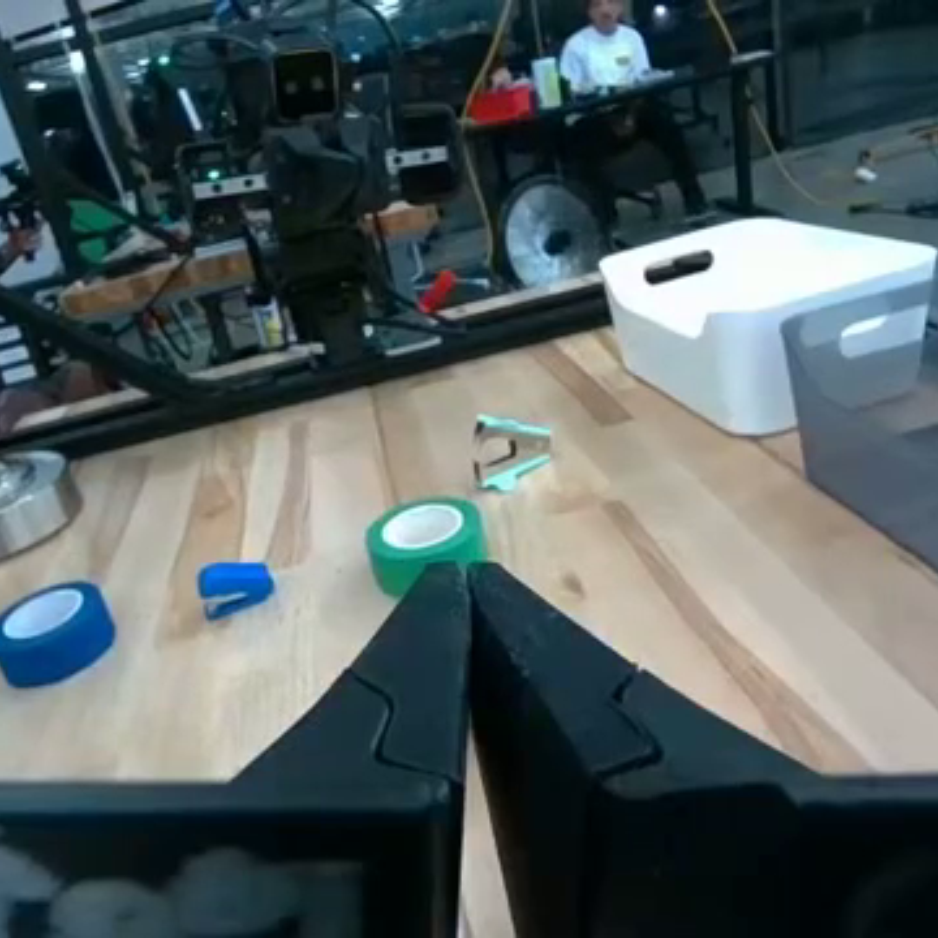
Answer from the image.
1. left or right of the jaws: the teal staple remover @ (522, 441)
Easy: right.
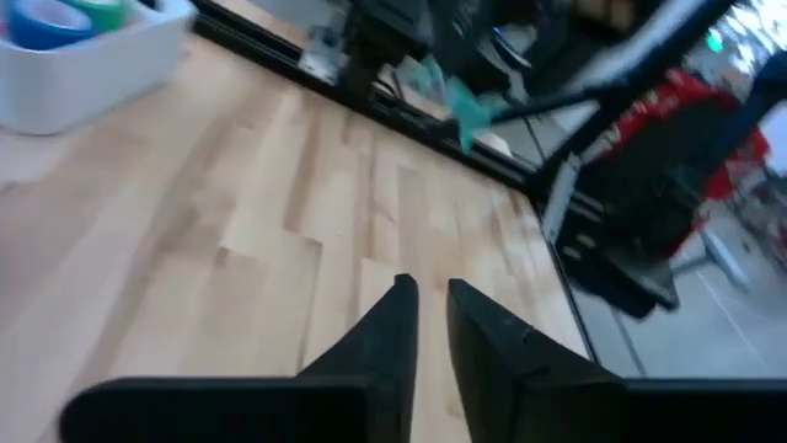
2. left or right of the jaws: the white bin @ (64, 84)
Easy: left.
